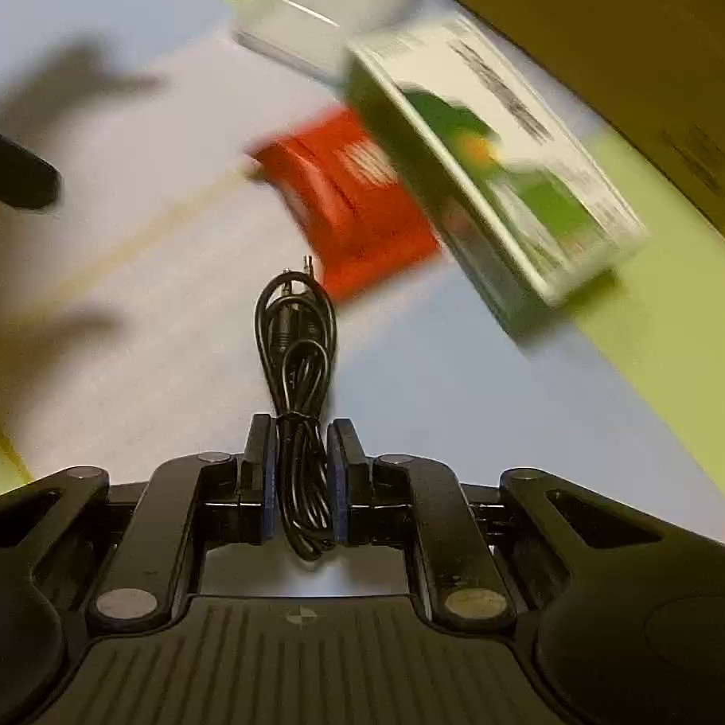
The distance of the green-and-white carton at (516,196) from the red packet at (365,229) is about 2 inches.
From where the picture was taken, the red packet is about 7 inches away.
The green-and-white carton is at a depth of 7 inches.
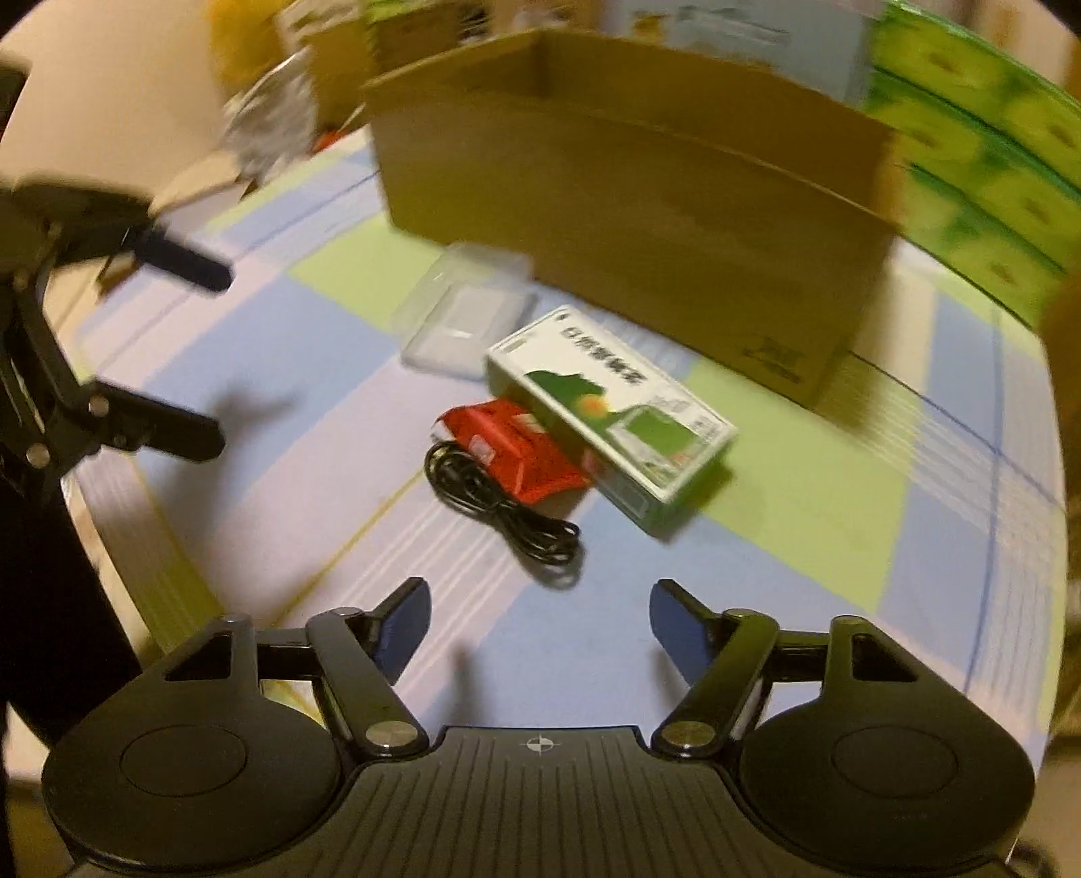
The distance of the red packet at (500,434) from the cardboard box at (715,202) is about 6 inches.
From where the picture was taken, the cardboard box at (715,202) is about 8 inches away.
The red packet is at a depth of 8 inches.
